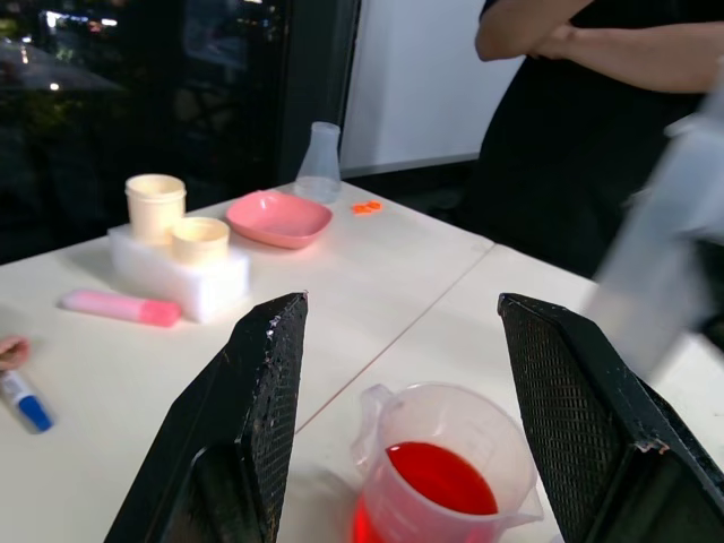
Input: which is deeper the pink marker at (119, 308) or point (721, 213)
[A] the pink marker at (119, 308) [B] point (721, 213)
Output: [A]
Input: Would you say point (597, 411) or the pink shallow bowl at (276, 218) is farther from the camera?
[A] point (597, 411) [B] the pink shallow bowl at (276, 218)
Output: [B]
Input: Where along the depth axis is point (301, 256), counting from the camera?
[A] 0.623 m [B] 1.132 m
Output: [A]
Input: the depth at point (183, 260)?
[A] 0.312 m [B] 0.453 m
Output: [B]
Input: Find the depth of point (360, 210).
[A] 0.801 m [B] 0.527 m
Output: [A]
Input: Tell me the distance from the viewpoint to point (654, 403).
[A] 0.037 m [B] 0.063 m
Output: [B]
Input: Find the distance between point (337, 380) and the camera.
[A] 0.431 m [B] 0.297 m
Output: [A]
